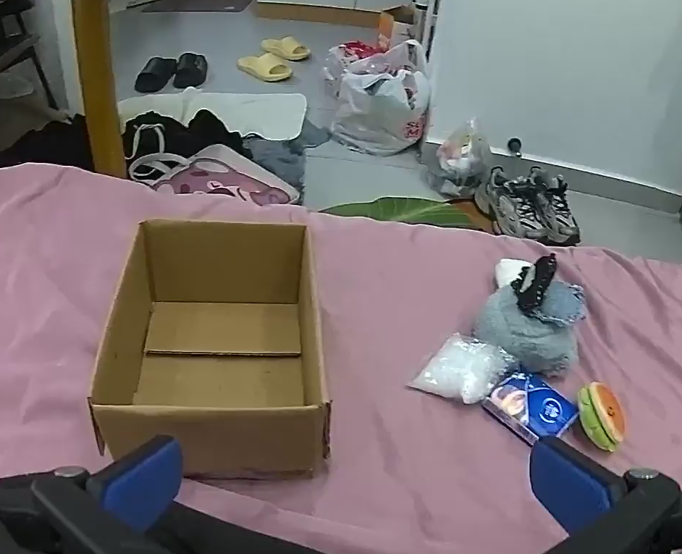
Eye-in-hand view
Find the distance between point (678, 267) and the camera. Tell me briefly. The depth of point (678, 267) is 59.7 centimeters.
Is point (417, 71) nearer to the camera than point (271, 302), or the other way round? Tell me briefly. Point (271, 302) and point (417, 71) differ in depth, and the closer of them is point (271, 302).
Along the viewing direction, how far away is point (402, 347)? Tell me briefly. Seen from the camera, point (402, 347) lies at a depth of 48.8 centimeters.
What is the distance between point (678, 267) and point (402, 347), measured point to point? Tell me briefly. Point (678, 267) and point (402, 347) are 40.1 centimeters apart.
